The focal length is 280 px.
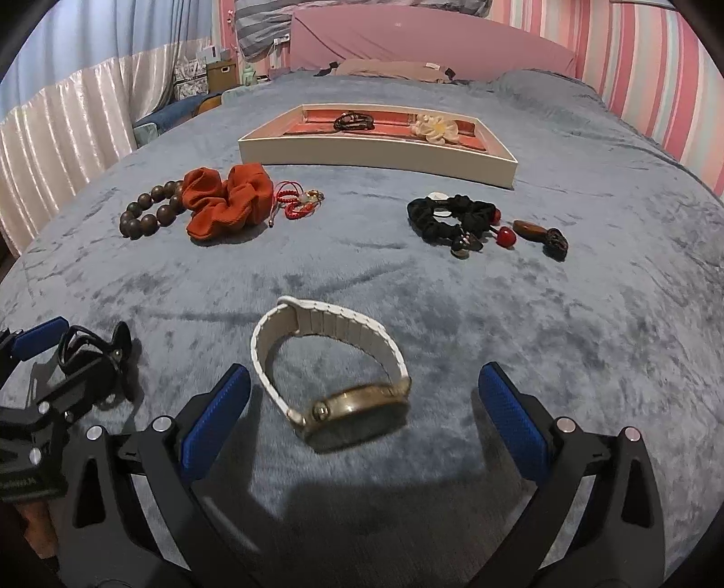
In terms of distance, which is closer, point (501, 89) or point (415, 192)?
point (415, 192)

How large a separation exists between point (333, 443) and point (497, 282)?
14.1cm

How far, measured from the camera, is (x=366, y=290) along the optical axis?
16.5 centimetres

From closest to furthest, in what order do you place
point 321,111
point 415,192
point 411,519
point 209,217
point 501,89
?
point 411,519
point 209,217
point 415,192
point 321,111
point 501,89

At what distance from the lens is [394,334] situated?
14.6 centimetres

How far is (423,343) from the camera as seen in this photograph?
0.143 meters

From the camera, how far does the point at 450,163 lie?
27.2 centimetres

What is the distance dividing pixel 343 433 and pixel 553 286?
0.177m

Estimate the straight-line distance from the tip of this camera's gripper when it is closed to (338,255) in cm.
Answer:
8.3

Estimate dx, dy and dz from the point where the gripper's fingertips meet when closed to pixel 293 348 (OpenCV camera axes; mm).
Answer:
(-36, -6, 9)

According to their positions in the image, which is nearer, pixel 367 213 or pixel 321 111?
pixel 367 213

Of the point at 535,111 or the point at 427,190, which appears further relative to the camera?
the point at 535,111

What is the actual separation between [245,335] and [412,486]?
0.113 m

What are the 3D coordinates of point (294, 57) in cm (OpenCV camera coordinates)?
(-46.6, -158.8, 139.6)

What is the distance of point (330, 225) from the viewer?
0.686 feet

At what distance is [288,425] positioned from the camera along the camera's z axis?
112 millimetres

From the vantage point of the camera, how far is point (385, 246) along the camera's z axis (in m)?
0.192

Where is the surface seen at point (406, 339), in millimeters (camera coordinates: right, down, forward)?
(23, 27, 144)

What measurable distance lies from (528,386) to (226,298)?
183 mm

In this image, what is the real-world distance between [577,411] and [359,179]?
26.6 centimetres

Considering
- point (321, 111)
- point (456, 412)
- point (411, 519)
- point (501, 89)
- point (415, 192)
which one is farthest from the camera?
point (501, 89)

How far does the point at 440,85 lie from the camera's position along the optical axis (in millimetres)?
1046

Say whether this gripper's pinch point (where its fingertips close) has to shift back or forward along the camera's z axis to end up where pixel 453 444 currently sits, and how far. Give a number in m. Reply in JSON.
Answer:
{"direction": "back", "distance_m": 0.022}

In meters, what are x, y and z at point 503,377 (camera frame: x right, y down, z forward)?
(0.056, 0.036, 0.097)

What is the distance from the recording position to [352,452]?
0.347 ft

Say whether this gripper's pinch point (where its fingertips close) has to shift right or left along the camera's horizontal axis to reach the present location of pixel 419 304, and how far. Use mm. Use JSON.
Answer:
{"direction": "right", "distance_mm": 32}

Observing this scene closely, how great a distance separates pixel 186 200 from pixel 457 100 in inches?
35.13
